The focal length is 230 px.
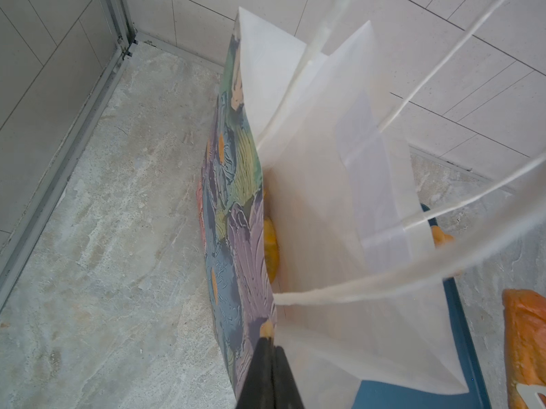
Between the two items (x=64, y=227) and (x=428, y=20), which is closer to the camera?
(x=64, y=227)

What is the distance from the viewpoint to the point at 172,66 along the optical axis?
1.421ft

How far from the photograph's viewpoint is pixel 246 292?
0.386 feet

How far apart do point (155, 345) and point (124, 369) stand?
0.136 ft

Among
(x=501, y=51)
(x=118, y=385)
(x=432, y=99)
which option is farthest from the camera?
(x=432, y=99)

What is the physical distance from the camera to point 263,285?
102mm

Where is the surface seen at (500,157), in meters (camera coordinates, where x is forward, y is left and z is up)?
(0.575, -0.542, 0.102)

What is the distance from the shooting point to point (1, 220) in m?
0.294

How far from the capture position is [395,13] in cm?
37.3

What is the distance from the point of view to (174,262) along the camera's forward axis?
1.074ft

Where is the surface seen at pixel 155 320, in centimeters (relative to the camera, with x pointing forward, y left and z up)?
(29.9, 16.1, -14.7)

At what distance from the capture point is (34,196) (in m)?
0.327

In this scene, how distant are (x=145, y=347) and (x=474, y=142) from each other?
0.752m

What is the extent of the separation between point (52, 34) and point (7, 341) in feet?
1.212

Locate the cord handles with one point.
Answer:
[409,283]

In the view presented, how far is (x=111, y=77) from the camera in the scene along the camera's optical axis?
397mm

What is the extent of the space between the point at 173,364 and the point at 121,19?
1.725 feet

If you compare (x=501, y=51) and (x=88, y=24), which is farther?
(x=501, y=51)
